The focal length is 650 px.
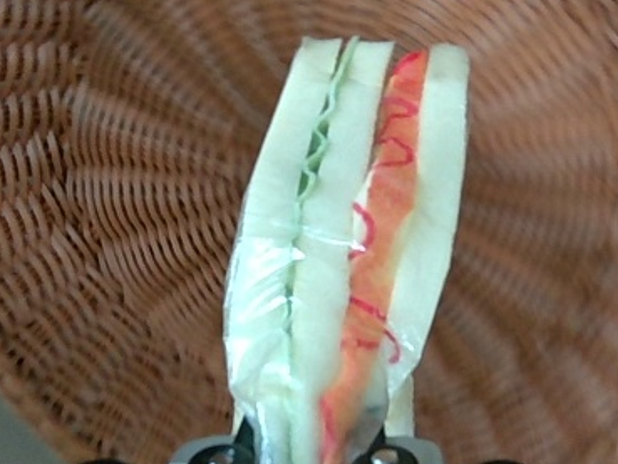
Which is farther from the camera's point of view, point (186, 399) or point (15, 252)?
point (186, 399)

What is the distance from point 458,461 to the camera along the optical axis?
25.4cm

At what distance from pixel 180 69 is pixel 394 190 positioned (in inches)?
5.26

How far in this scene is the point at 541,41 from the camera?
0.220 m

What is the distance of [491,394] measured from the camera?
0.259 metres

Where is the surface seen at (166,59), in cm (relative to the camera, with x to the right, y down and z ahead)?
(-5.2, -6.4, 24.4)

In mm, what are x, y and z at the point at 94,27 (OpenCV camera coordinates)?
(-80, -77, 247)

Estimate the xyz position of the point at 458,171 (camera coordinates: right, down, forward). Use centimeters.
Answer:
(3.4, -1.4, 14.4)

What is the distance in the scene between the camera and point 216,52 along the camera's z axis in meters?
0.241

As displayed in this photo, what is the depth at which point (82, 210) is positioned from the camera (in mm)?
272

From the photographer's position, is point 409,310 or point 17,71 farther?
point 17,71

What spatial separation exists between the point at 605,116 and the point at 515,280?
7.1 cm

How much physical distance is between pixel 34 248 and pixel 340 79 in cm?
16.5

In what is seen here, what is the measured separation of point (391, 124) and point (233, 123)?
0.112 meters

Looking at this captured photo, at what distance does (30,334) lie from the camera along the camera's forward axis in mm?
258

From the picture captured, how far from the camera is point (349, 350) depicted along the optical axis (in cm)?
13.1

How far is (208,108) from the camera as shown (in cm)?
24.7

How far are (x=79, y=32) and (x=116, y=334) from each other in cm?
12.1

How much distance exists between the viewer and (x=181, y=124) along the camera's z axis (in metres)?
0.250

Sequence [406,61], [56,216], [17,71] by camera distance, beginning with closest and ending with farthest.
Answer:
[406,61] → [17,71] → [56,216]

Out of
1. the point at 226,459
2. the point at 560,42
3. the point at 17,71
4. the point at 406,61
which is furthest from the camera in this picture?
the point at 17,71

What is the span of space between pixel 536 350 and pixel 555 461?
0.042 meters

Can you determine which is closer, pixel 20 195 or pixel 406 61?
pixel 406 61
